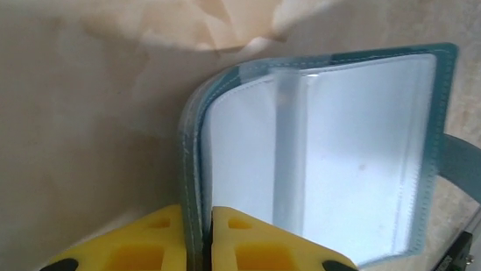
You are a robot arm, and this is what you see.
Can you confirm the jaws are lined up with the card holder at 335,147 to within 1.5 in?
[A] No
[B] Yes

[A]

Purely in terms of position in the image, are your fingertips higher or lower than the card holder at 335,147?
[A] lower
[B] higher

[A]

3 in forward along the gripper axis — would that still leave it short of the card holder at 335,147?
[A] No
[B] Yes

[A]

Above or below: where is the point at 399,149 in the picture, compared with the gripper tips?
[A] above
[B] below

[A]

